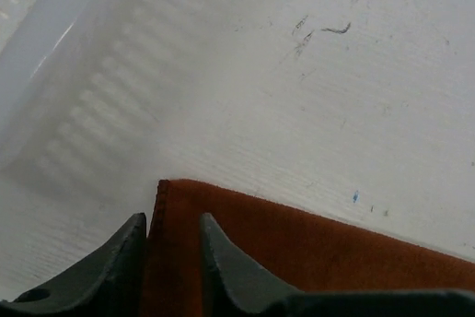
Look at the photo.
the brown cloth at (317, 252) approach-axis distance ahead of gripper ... 0.6 cm.
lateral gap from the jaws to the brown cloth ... Right 7.1 cm.
